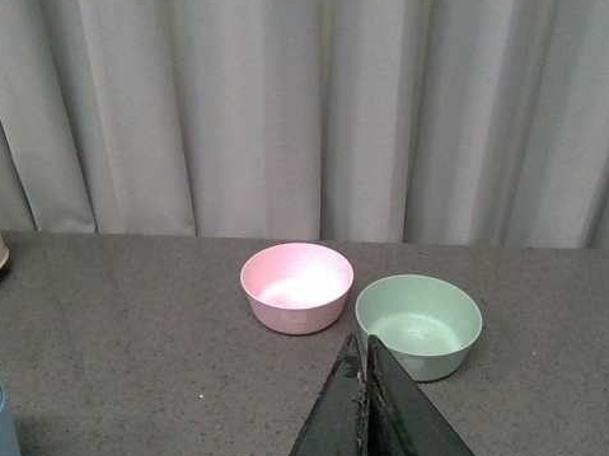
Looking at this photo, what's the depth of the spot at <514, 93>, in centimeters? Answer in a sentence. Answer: The range from the camera to the spot at <514, 93> is 59.5 centimetres.
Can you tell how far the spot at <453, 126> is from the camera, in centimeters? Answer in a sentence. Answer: From the lens, the spot at <453, 126> is about 63.0 centimetres away.
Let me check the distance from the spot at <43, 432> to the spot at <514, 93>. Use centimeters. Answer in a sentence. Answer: The segment joining the spot at <43, 432> and the spot at <514, 93> has a length of 59.8 centimetres.
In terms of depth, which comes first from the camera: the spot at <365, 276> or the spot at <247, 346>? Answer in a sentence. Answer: Between the spot at <365, 276> and the spot at <247, 346>, the one that comes first in depth is the spot at <247, 346>.
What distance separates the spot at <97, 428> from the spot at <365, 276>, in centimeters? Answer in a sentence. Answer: The real-world distance between the spot at <97, 428> and the spot at <365, 276> is approximately 33.7 centimetres.
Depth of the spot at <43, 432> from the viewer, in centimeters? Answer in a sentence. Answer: In camera coordinates, the spot at <43, 432> has a depth of 42.1 centimetres.
